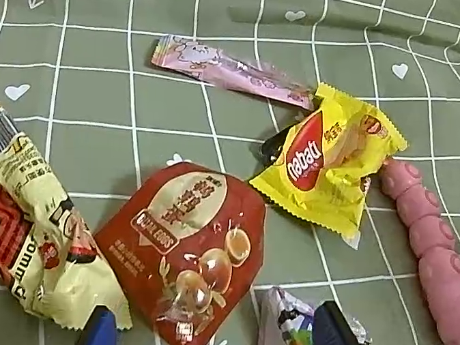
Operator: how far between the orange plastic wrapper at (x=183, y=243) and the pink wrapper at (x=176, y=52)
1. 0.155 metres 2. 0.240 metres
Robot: 1.
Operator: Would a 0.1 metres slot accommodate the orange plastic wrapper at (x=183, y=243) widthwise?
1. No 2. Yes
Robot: 2.
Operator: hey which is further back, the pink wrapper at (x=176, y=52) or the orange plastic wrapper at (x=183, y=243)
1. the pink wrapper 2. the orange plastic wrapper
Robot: 1.
